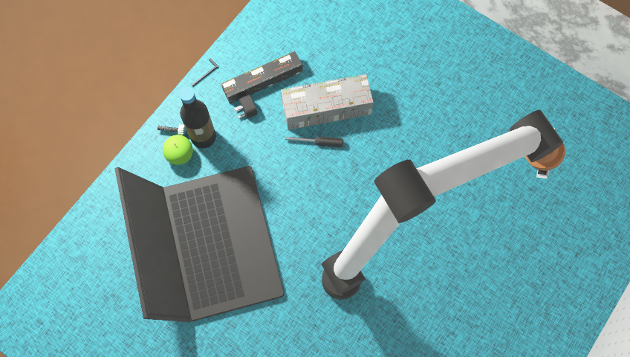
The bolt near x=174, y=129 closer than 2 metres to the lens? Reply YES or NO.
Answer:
YES.
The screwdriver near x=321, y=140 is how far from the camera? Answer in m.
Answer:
1.58 metres.
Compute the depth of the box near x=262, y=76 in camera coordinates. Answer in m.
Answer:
1.61 metres.
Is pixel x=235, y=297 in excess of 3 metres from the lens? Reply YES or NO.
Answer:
NO.
